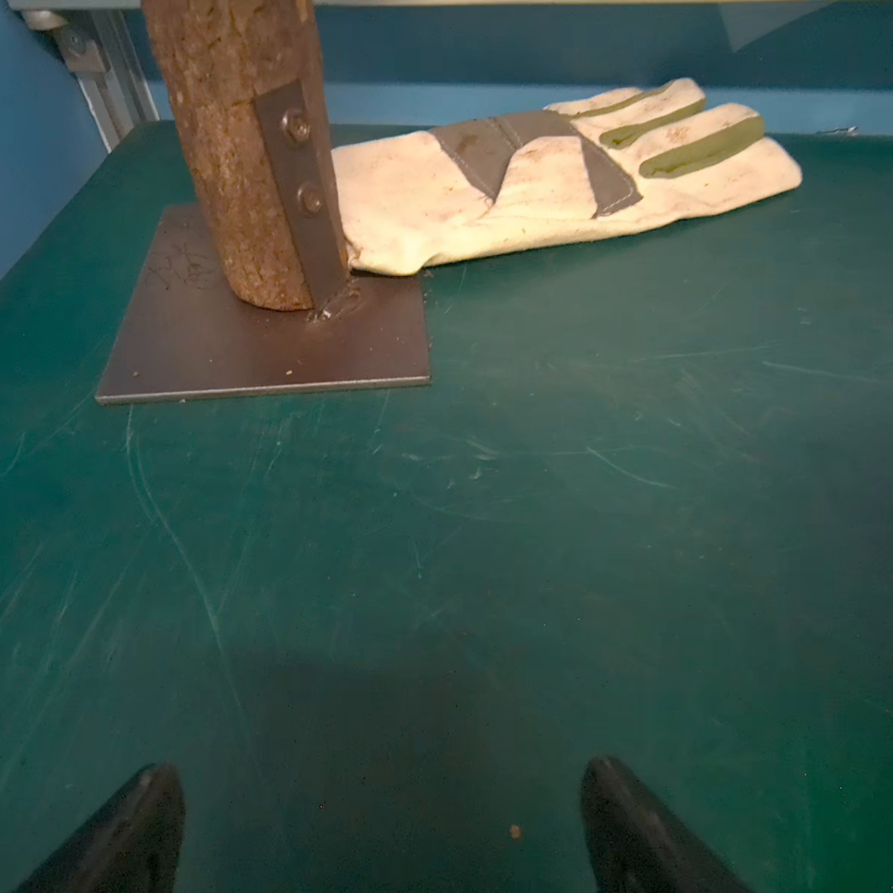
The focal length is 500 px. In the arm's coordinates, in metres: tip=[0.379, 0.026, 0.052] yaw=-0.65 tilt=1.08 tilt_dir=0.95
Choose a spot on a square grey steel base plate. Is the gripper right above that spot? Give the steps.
Square grey steel base plate: at (261, 347)
Going straight down, the gripper lands at: (396, 770)
Offset right in the image ≈ -0.057 m
Offset up in the image ≈ 0.149 m
Image right, in the arm's axes = (cos(yaw), sin(yaw)) = (cos(-0.65), sin(-0.65)) = (0.796, -0.605)
Image up, in the arm's axes = (-sin(yaw), cos(yaw)) = (0.605, 0.796)
Move = offset right * image right + offset up * image up = -0.057 * (0.796, -0.605) + 0.149 * (0.605, 0.796) = (0.045, 0.153) m
New position = tip + move = (0.379, 0.026) + (0.045, 0.153) = (0.424, 0.179) m
Distance to move = sqrt(0.045^2 + 0.153^2) = 0.159 m
Lined up (within 0.02 m)? 0.159 >= 0.02, so no
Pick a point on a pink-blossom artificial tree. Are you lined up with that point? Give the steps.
Pink-blossom artificial tree: at (238, 154)
Going straight down, the gripper lands at: (396, 770)
Offset right in the image ≈ -0.052 m
Offset up in the image ≈ 0.171 m
Image right, in the arm's axes = (cos(yaw), sin(yaw)) = (cos(-0.65), sin(-0.65)) = (0.796, -0.605)
Image up, in the arm's axes = (-sin(yaw), cos(yaw)) = (0.605, 0.796)
Move = offset right * image right + offset up * image up = -0.052 * (0.796, -0.605) + 0.171 * (0.605, 0.796) = (0.062, 0.168) m
New position = tip + move = (0.379, 0.026) + (0.062, 0.168) = (0.441, 0.194) m
Distance to move = sqrt(0.062^2 + 0.168^2) = 0.179 m
Lined up (within 0.02 m)? 0.179 >= 0.02, so no
